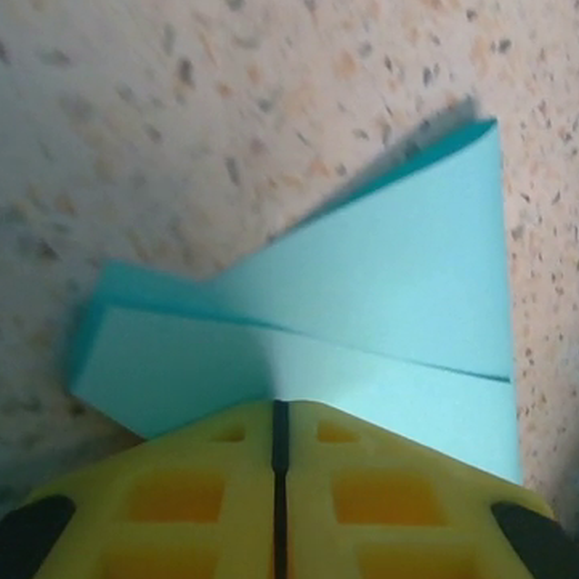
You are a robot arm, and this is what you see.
how much the gripper must go left-right, up-down and front-back for touching the layered paper plane located at [385, 283]? Answer: Right 0.7 inches; up 0.6 inches; forward 0.7 inches
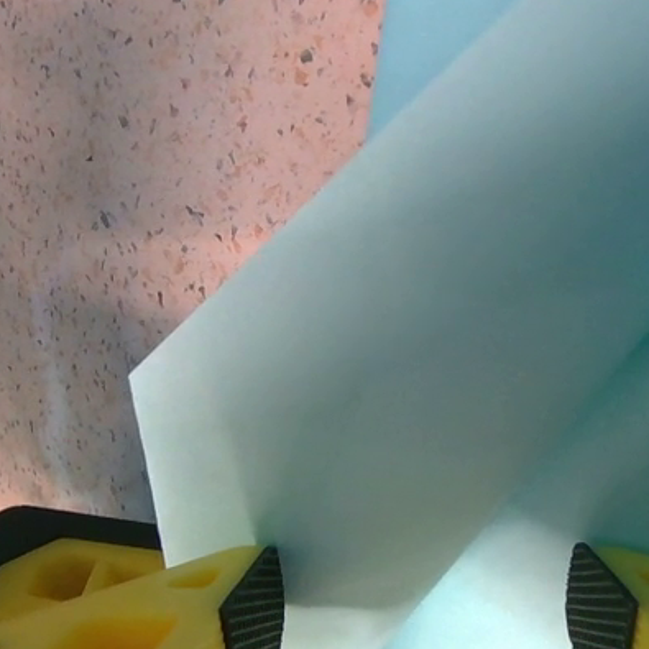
how much the gripper must go left-right, up-down and front-back for touching the paper located at [549, 268]? Answer: Right 0.5 inches; up 1.9 inches; back 0.1 inches
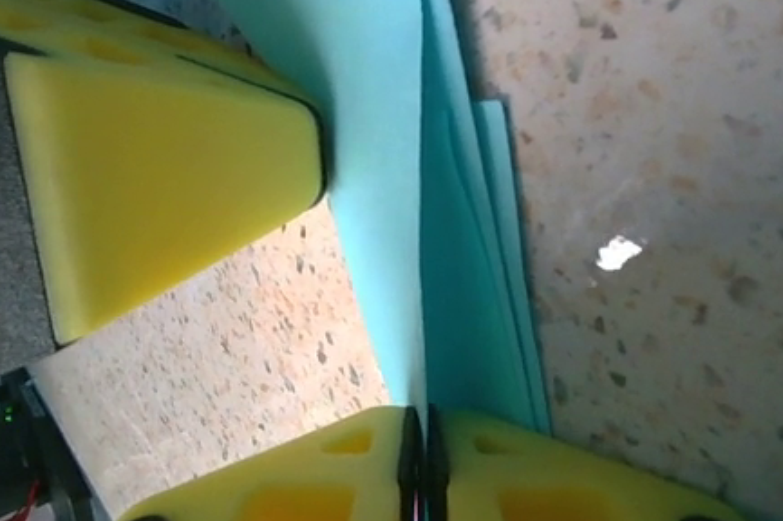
how much the gripper must go left-right, up-down and front-back for touching the paper located at [375, 64]? Answer: Left 0.2 inches; up 1.8 inches; forward 0.7 inches
